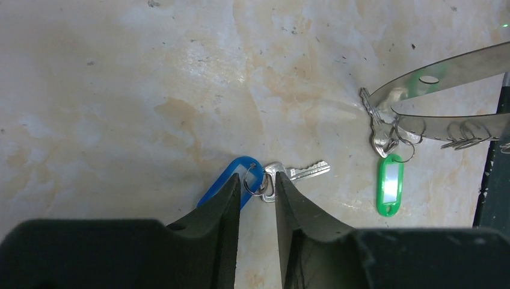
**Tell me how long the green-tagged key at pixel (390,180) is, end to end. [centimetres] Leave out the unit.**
4.8

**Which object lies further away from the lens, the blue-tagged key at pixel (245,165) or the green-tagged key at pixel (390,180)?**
green-tagged key

